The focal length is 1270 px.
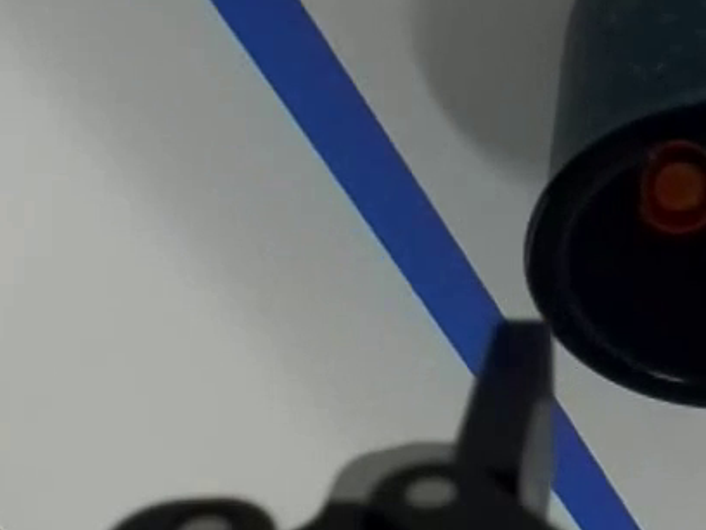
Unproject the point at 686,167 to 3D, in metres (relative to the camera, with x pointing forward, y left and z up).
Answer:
(0.252, -0.067, 0.020)

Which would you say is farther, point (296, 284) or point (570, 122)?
point (296, 284)

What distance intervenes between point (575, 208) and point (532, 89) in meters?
0.097

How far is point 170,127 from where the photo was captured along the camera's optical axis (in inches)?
16.15

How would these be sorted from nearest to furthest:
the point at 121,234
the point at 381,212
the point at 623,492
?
the point at 381,212 → the point at 121,234 → the point at 623,492

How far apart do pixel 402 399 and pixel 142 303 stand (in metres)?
0.098

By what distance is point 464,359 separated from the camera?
462 mm

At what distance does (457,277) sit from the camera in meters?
0.434

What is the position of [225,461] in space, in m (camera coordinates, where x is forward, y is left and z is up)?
(0.530, 0.048, -0.078)

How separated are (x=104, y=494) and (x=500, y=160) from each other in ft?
0.833

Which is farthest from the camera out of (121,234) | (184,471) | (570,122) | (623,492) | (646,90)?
(184,471)

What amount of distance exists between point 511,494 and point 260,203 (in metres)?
0.314

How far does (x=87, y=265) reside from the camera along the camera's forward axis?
0.462 meters

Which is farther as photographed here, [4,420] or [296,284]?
[4,420]

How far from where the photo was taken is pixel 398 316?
1.486 ft

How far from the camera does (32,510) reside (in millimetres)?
575

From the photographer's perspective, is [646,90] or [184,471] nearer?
[646,90]

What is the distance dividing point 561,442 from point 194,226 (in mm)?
159

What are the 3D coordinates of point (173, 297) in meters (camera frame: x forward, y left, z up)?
(0.466, 0.059, -0.011)

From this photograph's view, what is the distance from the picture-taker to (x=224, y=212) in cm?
43.1

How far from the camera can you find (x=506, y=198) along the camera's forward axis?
40.4 centimetres

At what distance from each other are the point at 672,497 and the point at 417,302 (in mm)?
142

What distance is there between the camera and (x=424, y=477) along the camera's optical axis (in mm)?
118
